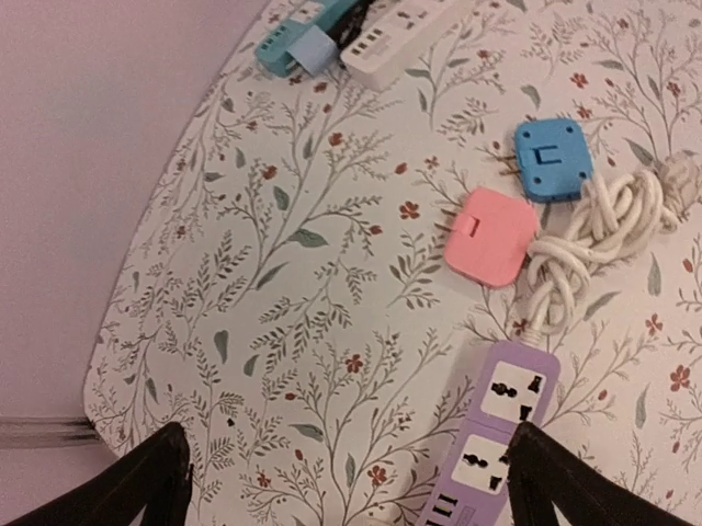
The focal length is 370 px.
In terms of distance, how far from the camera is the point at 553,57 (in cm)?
27.5

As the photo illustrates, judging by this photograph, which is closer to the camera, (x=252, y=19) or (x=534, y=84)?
(x=534, y=84)

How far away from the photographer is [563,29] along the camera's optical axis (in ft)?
0.907

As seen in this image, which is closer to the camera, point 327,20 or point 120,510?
point 120,510

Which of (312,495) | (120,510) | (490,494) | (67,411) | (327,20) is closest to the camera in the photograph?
(120,510)

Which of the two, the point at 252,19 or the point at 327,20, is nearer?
the point at 327,20

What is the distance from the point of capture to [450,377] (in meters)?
0.251

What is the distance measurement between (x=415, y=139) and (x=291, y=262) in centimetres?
15.2

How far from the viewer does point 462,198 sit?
28.0 cm

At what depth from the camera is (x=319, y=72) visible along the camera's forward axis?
36.2cm

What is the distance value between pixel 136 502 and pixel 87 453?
1.663 feet

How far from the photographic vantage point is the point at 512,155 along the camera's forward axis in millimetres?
272

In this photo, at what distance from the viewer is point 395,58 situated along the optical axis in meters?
0.311

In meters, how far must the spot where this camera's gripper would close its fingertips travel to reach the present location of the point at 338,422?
0.197

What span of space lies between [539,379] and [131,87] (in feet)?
1.583

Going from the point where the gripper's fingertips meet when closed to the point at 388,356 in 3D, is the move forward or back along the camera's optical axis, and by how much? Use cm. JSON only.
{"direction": "forward", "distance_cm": 18.0}

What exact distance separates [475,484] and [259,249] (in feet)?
0.873

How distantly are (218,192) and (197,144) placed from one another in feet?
0.296

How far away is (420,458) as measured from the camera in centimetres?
24.3

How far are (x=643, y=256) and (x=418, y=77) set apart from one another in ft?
0.823

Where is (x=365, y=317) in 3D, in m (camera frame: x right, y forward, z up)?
(0.014, 0.287, -0.047)

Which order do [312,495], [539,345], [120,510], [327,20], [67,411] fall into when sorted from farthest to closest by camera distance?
1. [67,411]
2. [327,20]
3. [312,495]
4. [539,345]
5. [120,510]

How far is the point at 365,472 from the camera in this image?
0.837ft

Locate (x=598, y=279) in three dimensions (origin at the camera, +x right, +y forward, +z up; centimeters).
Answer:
(17.8, 22.6, -1.6)

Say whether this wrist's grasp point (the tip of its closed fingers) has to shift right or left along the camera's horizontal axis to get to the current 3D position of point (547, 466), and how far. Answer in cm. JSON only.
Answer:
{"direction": "right", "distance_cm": 4.7}

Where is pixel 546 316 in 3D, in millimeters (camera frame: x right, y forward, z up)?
(139, 235, -41)

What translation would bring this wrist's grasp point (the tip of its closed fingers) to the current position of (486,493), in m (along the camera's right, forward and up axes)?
(0.088, 0.101, -0.098)
